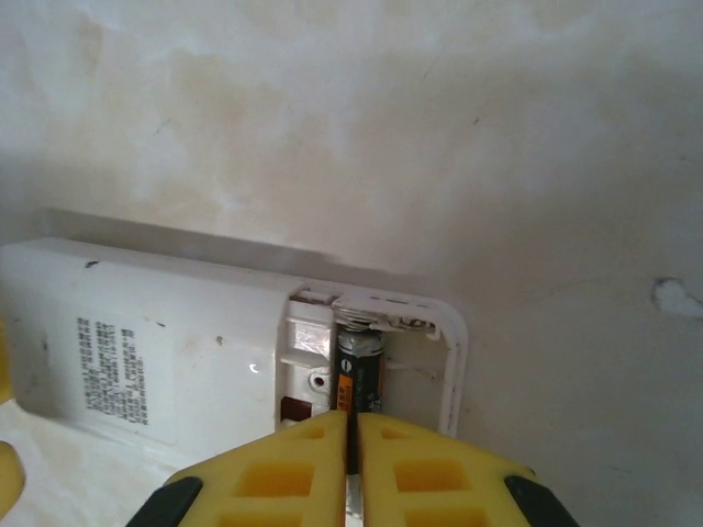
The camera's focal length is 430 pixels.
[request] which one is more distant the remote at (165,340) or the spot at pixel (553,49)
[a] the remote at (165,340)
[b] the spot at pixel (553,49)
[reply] [a] the remote at (165,340)
